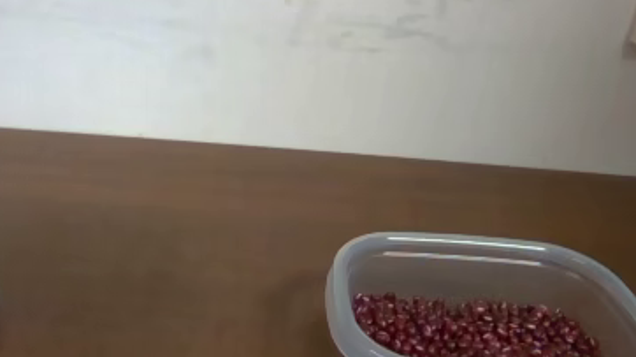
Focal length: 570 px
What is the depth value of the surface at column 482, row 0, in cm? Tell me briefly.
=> 57.2 cm.
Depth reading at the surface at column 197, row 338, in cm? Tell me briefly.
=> The camera is 34.9 cm from the surface at column 197, row 338.
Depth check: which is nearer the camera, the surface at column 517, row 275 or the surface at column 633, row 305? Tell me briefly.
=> That's the surface at column 633, row 305.
